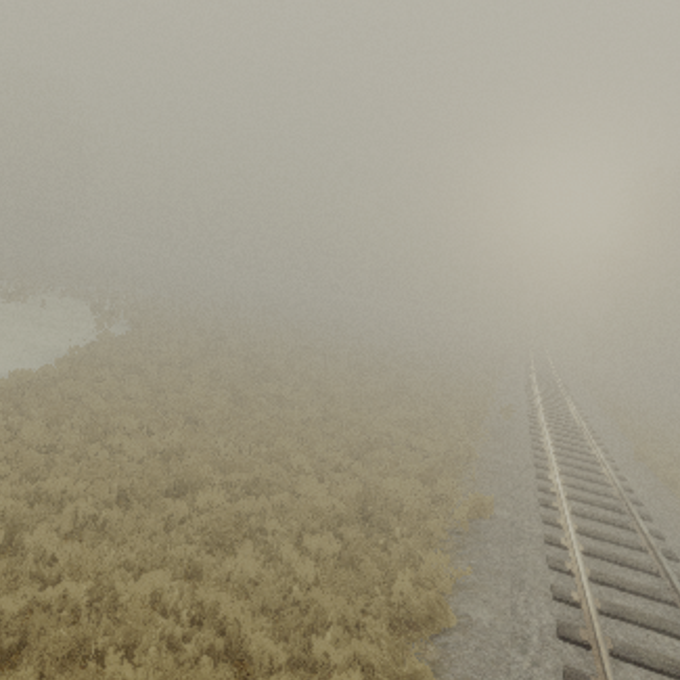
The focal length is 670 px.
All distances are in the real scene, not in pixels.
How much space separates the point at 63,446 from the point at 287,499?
481 centimetres

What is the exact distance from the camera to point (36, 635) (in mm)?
7812

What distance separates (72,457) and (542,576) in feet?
28.5

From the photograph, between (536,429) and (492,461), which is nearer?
(492,461)

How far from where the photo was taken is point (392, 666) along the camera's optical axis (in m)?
8.44

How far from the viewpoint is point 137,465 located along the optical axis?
1361 centimetres

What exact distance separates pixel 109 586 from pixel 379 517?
623cm

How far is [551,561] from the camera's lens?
40.1 feet

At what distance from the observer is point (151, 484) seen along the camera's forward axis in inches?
513

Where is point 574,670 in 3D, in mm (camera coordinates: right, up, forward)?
(2753, -3787, 8836)

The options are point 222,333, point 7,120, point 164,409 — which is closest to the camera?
point 164,409

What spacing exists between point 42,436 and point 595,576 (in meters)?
10.6

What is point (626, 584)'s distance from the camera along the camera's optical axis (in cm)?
1193

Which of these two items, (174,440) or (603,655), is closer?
(603,655)

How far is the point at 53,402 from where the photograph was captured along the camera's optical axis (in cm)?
1649

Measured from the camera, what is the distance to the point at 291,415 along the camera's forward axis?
20227 millimetres

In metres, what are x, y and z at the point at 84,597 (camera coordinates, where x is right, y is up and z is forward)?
(-3.05, -2.97, 8.55)

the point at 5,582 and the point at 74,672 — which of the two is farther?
the point at 5,582

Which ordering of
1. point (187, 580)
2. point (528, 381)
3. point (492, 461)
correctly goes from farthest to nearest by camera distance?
point (528, 381) → point (492, 461) → point (187, 580)
